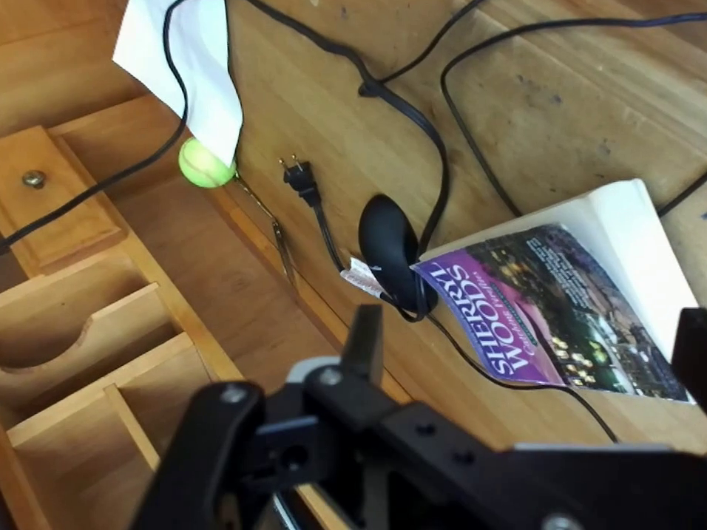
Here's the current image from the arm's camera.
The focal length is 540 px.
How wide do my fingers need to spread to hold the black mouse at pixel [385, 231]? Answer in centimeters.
Close to 4.5 centimeters.
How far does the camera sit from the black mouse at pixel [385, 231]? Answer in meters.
It's 0.423 meters away.
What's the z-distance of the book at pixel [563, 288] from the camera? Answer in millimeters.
I'd estimate 262 millimeters.
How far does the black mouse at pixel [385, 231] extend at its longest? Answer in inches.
Estimated 3.6 inches.
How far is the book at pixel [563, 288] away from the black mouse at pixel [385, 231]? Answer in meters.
I get 0.192 meters.
